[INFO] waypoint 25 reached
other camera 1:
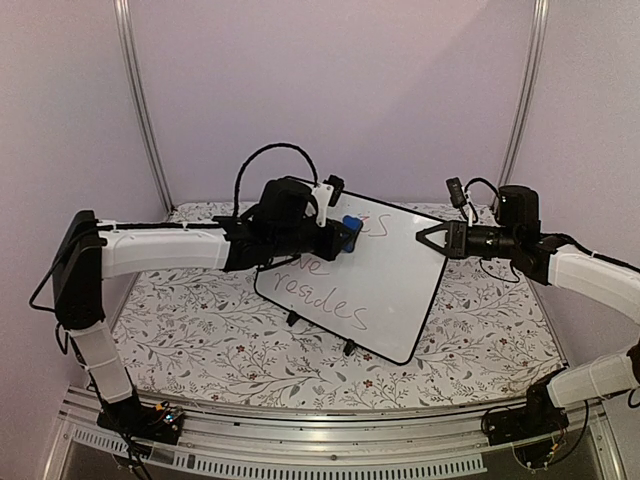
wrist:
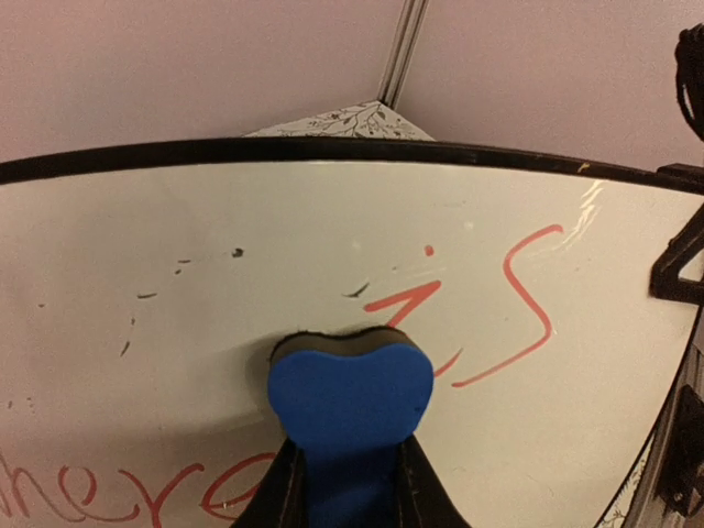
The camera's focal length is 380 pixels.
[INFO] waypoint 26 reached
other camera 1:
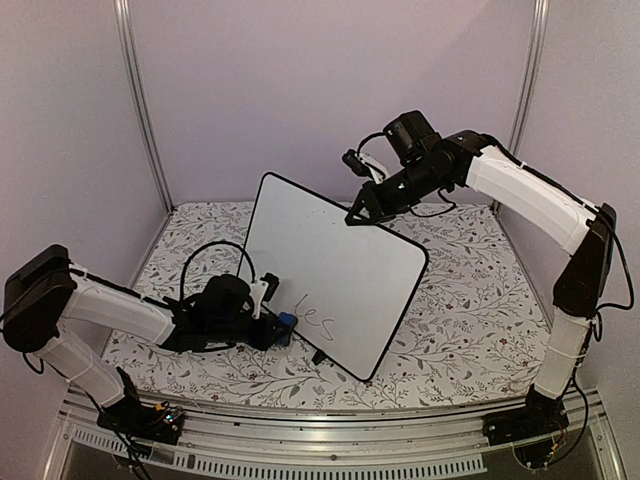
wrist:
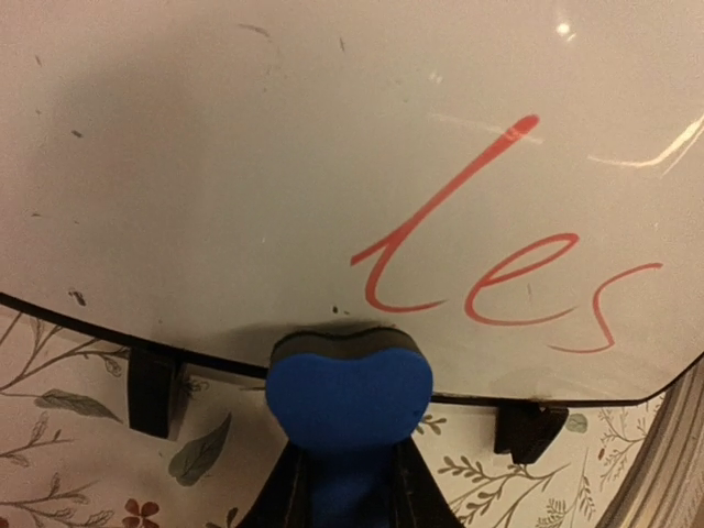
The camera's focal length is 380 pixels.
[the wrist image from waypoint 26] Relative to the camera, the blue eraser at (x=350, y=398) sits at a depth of 7.7 cm.
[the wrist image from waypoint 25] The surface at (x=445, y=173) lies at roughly 8.9 cm from the camera.
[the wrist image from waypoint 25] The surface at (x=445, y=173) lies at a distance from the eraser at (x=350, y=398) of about 5.8 cm.
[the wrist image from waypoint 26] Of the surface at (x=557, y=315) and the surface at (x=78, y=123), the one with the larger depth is the surface at (x=557, y=315).
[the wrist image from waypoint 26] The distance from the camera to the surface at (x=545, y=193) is 8.1 cm.
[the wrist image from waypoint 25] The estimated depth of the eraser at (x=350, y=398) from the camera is 8.0 cm.
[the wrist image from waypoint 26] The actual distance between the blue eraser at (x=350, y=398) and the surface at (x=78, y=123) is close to 8.7 cm.
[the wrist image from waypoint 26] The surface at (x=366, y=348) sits 8.1 cm from the camera.
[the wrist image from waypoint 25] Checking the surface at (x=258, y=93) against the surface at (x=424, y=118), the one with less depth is the surface at (x=258, y=93).
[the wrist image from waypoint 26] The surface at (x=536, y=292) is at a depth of 10.1 cm.
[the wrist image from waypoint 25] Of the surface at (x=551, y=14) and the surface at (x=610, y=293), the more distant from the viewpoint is the surface at (x=551, y=14).
